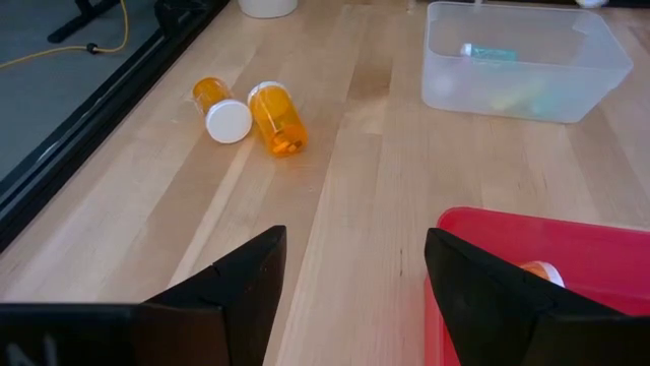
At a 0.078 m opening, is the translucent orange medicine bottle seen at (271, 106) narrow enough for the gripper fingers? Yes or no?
yes

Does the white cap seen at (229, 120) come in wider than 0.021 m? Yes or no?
yes

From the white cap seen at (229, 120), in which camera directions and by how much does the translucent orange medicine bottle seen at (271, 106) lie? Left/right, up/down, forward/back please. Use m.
right by 0.042 m, up by 0.013 m and back by 0.004 m

